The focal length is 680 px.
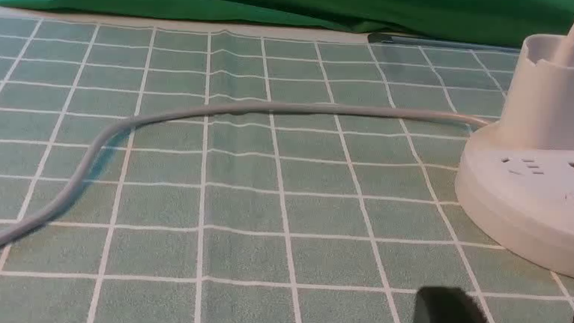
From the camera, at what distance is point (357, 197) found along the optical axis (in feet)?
1.375

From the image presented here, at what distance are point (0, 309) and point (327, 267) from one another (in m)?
0.163

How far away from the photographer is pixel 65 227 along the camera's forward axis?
14.33 inches

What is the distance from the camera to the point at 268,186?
418 millimetres

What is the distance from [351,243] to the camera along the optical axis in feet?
1.250

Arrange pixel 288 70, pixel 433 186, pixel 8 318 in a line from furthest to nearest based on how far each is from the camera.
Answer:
pixel 288 70 > pixel 433 186 > pixel 8 318

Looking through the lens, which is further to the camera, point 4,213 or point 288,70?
point 288,70

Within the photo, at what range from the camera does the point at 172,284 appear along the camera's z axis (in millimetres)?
337

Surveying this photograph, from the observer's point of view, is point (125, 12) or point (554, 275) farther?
point (125, 12)

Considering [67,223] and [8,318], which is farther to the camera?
[67,223]

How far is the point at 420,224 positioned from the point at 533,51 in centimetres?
12.8

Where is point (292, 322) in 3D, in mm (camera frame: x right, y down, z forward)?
(3, 78, 325)

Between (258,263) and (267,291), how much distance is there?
0.82 inches

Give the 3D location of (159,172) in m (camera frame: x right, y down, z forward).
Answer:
(-0.079, 0.007, 0.417)

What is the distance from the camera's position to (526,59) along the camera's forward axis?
0.407m

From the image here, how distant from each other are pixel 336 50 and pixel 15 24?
0.280 meters

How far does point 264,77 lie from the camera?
1.786 feet

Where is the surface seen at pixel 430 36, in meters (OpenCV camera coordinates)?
(0.136, -0.119, 0.648)

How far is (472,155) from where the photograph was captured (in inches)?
16.54

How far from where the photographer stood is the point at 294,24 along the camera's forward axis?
0.639m

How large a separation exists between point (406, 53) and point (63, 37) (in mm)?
299

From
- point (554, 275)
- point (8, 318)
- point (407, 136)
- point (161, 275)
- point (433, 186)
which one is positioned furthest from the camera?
point (407, 136)

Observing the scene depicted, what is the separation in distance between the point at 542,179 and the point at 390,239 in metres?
0.095
